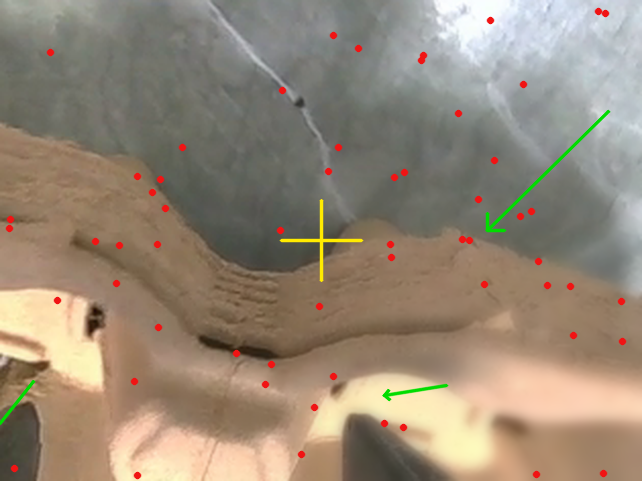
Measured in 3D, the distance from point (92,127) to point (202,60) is 3.3 cm.
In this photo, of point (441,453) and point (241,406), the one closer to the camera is point (241,406).
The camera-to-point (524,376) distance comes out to 14.5 cm.
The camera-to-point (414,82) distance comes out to 18.6 cm.
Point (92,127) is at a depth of 19.3 cm.
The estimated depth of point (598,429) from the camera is 17.8 cm.
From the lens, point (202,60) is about 18.3 cm away.
